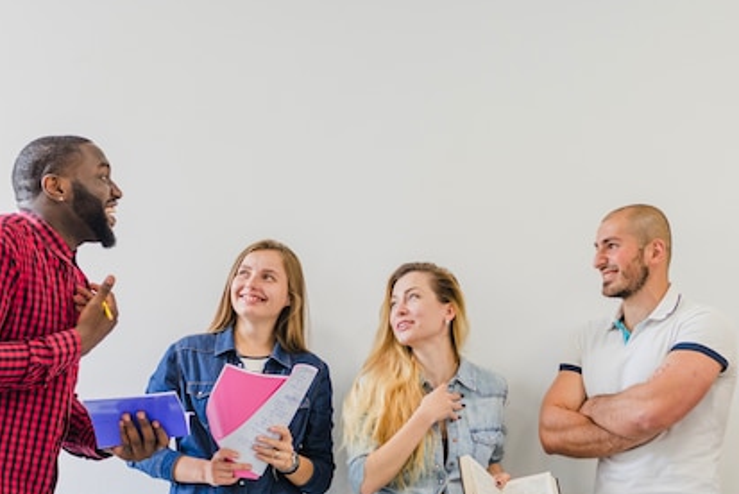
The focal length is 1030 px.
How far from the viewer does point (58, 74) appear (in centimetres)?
380

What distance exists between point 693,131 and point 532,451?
4.05 ft

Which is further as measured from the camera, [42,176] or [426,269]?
[426,269]

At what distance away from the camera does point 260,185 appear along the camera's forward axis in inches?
143

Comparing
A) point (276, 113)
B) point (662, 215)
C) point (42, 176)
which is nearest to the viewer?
point (42, 176)

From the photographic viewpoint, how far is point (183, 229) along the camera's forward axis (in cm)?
365

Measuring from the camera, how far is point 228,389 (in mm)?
2804

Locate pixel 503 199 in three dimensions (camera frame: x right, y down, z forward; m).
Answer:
(0.46, -0.16, 3.54)

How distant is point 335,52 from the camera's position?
146 inches

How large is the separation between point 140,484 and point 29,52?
1.60 meters

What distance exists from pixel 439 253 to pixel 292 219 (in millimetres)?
526

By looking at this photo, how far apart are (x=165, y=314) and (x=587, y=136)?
62.7 inches

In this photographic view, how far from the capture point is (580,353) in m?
3.17

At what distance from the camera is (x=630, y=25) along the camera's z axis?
359cm

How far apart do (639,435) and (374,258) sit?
3.77 ft

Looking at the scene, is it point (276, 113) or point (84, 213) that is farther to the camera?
point (276, 113)

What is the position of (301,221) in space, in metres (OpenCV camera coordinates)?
(-0.24, -0.09, 3.60)

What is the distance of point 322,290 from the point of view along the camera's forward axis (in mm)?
3554

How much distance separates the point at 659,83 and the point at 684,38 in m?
0.18

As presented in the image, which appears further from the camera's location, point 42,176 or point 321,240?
point 321,240

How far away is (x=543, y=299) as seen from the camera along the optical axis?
347cm

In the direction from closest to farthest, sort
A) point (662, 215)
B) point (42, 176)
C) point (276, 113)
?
point (42, 176), point (662, 215), point (276, 113)

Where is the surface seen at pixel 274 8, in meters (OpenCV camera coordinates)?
(-0.34, -0.86, 3.75)
